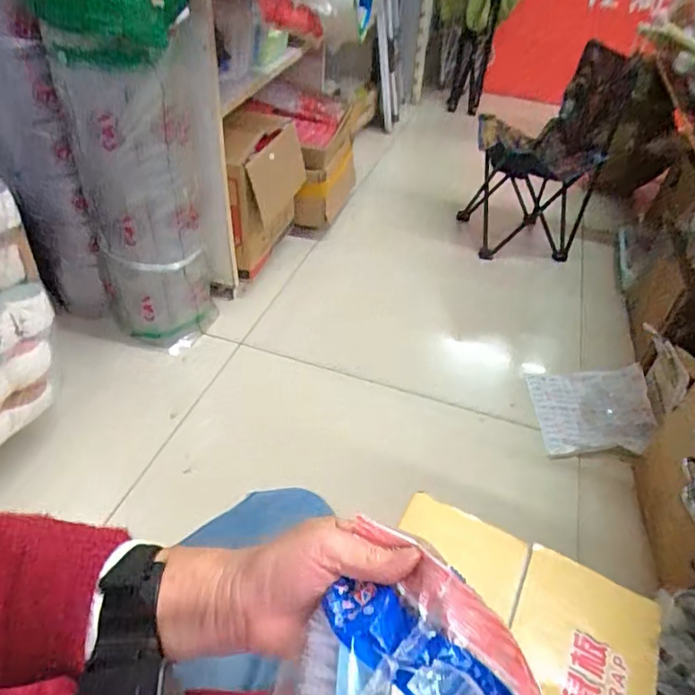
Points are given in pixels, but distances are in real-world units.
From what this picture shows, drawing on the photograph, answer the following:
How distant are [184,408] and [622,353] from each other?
1.18 m

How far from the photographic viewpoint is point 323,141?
5.221ft

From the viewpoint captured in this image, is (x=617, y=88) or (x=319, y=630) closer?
(x=319, y=630)

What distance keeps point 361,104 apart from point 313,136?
1.647ft

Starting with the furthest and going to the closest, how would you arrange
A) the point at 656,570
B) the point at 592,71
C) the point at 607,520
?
the point at 592,71 > the point at 607,520 > the point at 656,570

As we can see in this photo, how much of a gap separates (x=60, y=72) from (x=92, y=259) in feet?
1.31

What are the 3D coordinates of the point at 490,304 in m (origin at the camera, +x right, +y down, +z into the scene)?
(0.419, -0.127, 1.605)

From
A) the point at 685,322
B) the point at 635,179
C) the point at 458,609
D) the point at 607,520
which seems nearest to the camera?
the point at 458,609

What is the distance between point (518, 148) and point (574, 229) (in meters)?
0.35

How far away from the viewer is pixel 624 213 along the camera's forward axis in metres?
2.12

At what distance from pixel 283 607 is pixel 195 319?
1102 millimetres

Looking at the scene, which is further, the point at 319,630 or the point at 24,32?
the point at 24,32

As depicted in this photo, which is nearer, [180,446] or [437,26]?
[180,446]

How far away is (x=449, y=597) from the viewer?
272 millimetres

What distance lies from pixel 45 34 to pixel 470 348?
1222mm

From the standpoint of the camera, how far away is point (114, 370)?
1212 millimetres

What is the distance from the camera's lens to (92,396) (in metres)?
1.14

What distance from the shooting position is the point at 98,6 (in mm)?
1007

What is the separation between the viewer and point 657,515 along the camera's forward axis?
0.98m

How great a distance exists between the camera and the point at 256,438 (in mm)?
1164

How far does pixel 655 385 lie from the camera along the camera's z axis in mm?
1223

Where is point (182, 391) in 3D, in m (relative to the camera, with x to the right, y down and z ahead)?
(-0.367, 0.099, 1.216)

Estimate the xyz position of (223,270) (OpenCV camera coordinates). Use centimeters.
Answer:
(-32.2, -20.1, 141.8)
